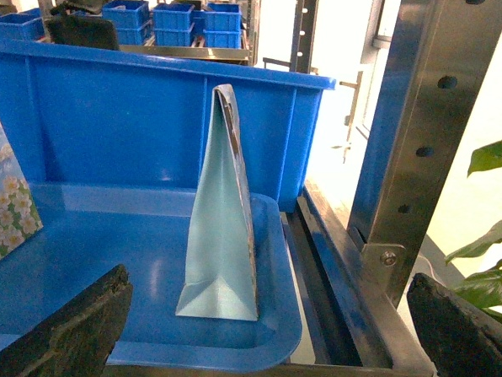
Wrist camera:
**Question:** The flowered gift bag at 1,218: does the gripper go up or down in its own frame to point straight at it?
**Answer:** To aim directly at the flowered gift bag at 1,218, the end effector must shift, in its own frame, down.

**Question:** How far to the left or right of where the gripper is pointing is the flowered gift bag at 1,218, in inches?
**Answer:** Roughly 9in left for the flowered gift bag at 1,218.

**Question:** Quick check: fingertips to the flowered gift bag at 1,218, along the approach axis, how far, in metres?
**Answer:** 0.17m from the fingertips.

